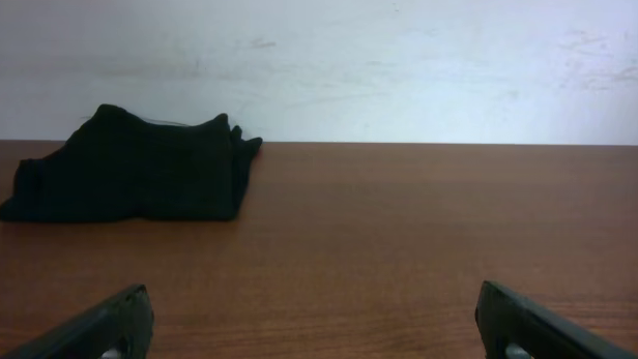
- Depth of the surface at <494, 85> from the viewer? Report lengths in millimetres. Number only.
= 604
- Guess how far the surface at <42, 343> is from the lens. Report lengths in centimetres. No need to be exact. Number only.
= 6
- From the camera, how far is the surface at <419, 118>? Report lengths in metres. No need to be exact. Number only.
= 0.63
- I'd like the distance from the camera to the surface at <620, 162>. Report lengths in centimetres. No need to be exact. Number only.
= 61
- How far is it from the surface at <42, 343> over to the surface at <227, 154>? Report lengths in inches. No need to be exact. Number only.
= 16
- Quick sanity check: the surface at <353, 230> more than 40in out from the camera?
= No
